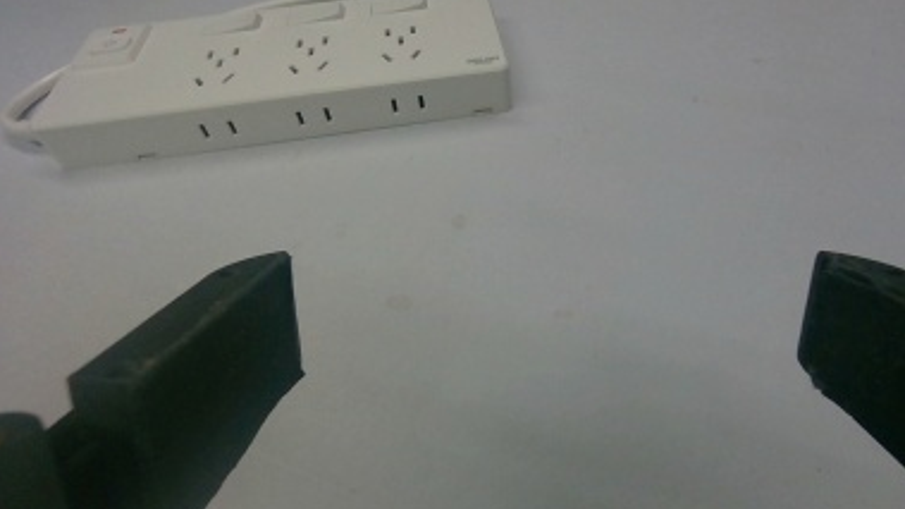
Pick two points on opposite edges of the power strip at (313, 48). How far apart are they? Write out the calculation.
Physical size ≈ 25.1 cm
Edge pixels: (30, 86), (494, 24)
Size in the image = √((494 - 30)² + (86 - 24)²) = 468 px
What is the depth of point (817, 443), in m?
0.149
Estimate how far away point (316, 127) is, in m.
0.244
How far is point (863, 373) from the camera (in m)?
0.076
